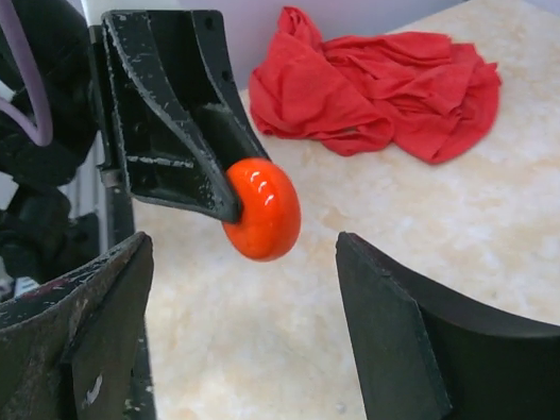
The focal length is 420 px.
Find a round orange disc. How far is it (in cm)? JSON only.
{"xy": [266, 232], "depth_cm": 18.2}
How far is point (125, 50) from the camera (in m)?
0.203
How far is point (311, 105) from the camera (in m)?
0.575
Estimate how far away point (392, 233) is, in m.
0.456
